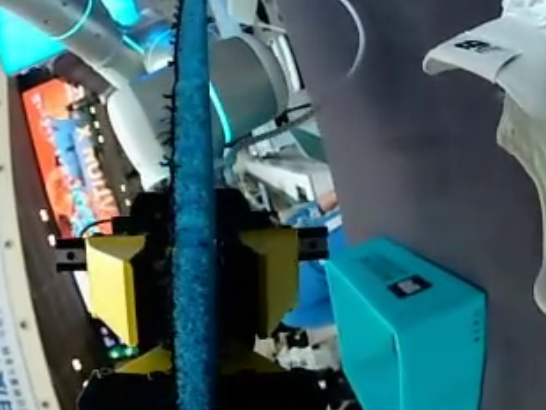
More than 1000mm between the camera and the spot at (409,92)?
no
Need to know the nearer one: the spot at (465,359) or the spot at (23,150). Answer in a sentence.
Between the spot at (465,359) and the spot at (23,150), the lens is nearest to the spot at (465,359).
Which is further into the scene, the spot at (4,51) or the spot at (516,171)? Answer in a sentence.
Comparing the spot at (4,51) with the spot at (516,171), the object at greater depth is the spot at (4,51).
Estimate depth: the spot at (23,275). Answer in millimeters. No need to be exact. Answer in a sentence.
The camera sees the spot at (23,275) at a depth of 4640mm.
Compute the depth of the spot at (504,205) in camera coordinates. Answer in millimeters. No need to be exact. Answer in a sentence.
From the viewpoint of this photo, the spot at (504,205) is 357mm away.
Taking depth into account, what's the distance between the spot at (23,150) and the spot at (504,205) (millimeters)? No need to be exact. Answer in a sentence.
From the spot at (23,150) to the spot at (504,205) it is 6950mm.
